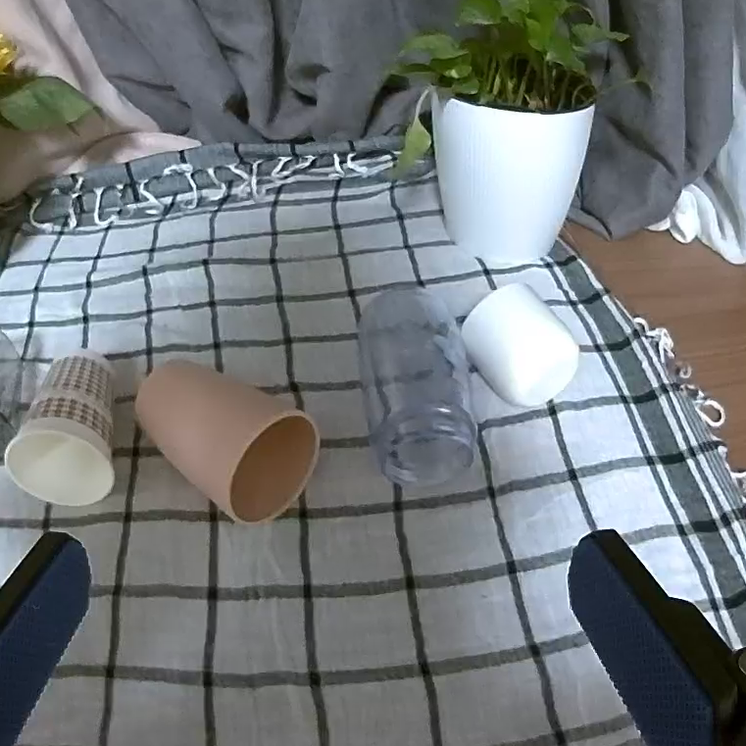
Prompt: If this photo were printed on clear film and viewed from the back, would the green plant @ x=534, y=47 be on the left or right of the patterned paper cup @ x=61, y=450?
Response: left

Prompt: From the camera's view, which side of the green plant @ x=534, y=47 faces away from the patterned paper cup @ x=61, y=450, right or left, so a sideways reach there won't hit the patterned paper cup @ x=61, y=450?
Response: right

